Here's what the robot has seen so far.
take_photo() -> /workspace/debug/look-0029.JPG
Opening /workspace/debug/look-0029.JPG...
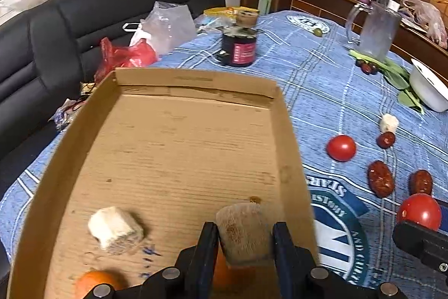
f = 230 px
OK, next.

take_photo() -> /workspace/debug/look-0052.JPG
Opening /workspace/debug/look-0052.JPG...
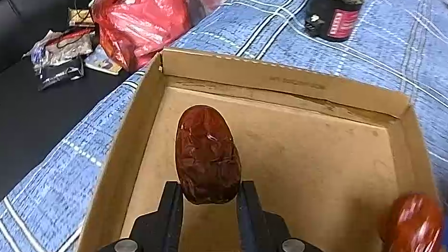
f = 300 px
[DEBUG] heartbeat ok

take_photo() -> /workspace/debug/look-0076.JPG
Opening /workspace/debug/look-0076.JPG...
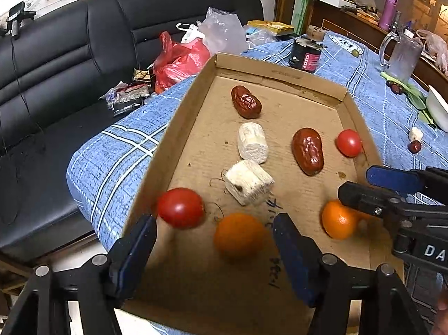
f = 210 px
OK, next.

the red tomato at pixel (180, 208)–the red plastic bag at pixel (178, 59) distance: 69 centimeters.
